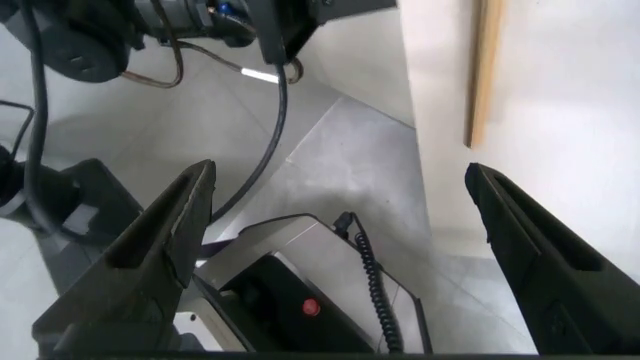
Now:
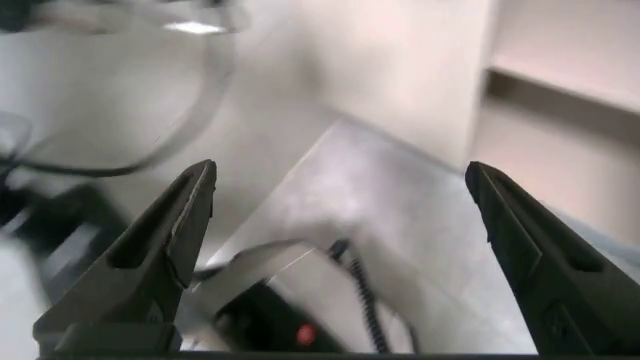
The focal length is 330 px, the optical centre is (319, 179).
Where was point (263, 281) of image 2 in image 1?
[269, 254]
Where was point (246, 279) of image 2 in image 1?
[253, 252]
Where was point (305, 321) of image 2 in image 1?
[309, 295]
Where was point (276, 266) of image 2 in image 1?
[281, 240]
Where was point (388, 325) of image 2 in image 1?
[392, 299]
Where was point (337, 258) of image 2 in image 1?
[340, 233]
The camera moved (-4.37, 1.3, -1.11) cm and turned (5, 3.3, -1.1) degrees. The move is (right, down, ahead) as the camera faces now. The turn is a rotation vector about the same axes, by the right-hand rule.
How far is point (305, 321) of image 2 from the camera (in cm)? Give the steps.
Match in image 1: (309, 295)
Lens distortion: small
With the camera's turn undone = (309, 295) rotated by (-5, -3.3, 1.1) degrees = (287, 329)
Disparity in x = 287 - 305 = -18 px
Pixels from centre = 287 - 319 = -32 px
Depth = (focal length × move right - pixels from centre × move ahead) / disparity = (330 × (-4.37) - (-32) × (-1.11)) / (-18) = (-1442.1 - 35.52) / (-18) = -1477.62 / (-18) = 82.1 cm
